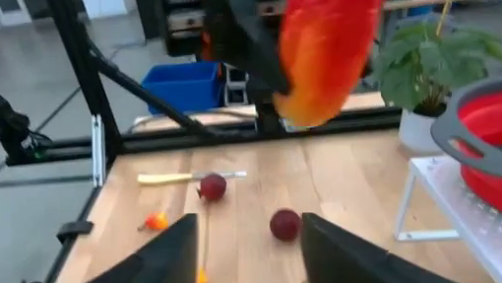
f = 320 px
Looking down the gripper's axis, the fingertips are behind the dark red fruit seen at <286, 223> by 31 centimeters.
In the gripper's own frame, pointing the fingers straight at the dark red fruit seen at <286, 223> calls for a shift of 9 centimeters to the right and 18 centimeters down.
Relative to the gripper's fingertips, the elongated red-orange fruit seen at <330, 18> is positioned 5 centimeters to the right, 7 centimeters up and 8 centimeters forward.
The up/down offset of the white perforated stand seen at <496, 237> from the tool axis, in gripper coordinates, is 10 centimeters down.
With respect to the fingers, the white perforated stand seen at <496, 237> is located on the right.
